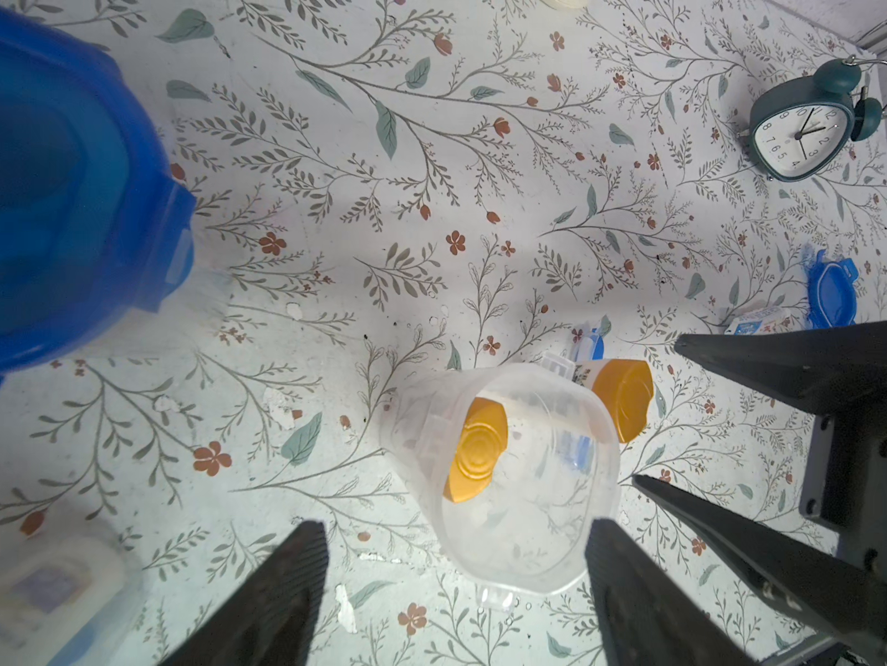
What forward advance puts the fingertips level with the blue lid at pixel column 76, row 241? 31 millimeters
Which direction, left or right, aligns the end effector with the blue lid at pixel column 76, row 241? left
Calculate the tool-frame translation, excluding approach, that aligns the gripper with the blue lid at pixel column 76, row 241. left 98 millimeters and up 64 millimeters
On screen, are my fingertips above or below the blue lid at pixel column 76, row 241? below
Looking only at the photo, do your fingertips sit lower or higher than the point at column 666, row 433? lower
